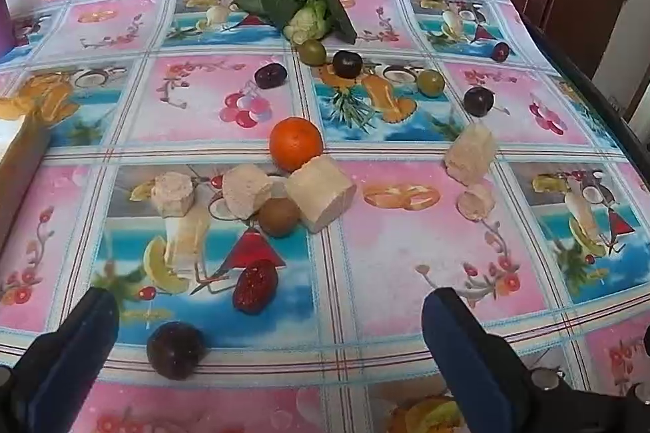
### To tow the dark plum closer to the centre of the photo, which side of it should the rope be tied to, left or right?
right

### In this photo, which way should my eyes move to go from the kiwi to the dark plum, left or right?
left

